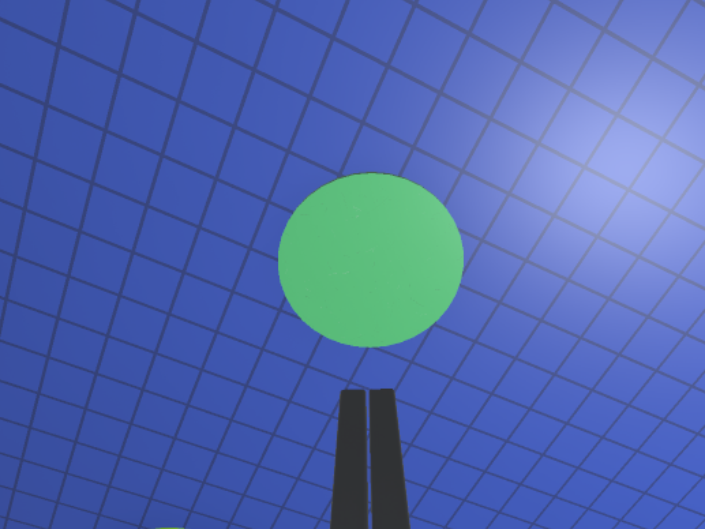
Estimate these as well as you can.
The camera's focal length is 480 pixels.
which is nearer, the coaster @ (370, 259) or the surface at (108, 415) The coaster @ (370, 259) is closer to the camera.
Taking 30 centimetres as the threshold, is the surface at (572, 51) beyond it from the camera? nope
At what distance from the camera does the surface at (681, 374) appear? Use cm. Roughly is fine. Estimated at 26 centimetres.
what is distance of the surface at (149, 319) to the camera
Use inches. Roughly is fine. 10 inches, roughly.
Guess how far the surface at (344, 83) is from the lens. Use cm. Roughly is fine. Somewhere near 21 centimetres.
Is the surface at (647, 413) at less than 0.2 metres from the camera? nope
